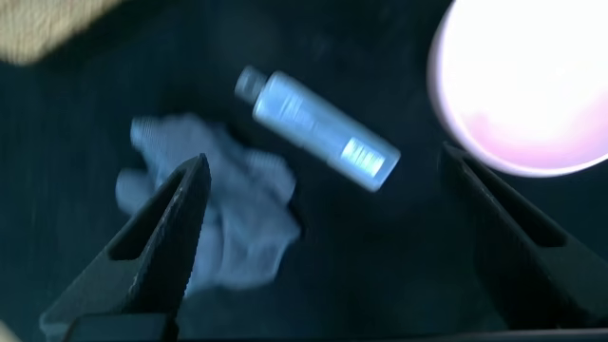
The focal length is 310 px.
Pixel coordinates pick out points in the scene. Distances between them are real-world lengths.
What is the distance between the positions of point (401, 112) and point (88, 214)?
294mm

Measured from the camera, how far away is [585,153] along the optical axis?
19.0cm

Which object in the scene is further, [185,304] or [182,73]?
[185,304]

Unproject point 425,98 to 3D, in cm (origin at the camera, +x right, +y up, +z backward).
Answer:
(10.5, 5.9, -25.3)

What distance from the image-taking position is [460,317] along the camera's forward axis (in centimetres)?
29.3

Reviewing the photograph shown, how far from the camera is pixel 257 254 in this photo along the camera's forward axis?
0.269 m

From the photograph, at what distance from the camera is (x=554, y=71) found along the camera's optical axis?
23.0 cm

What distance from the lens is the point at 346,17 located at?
0.790ft

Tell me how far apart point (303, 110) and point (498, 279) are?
18.6 cm

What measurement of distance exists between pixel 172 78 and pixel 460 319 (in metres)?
0.344

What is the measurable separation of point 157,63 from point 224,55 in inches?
2.24

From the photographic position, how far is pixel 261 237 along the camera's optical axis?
26.5 centimetres

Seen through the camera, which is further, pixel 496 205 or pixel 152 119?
pixel 152 119

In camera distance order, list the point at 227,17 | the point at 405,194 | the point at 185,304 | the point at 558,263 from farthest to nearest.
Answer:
the point at 185,304, the point at 405,194, the point at 227,17, the point at 558,263

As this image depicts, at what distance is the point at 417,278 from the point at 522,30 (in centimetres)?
22.1

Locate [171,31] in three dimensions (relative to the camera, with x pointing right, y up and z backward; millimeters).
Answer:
(-103, 112, -248)

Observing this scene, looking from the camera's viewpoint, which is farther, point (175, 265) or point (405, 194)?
point (405, 194)

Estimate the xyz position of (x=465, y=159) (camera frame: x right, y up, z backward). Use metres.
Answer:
(0.058, 0.004, -0.106)

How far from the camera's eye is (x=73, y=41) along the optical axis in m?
0.248

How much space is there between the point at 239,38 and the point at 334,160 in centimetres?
12.6

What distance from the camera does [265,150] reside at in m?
0.267

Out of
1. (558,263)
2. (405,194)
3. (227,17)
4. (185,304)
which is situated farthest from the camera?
(185,304)

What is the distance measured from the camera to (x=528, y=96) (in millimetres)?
236
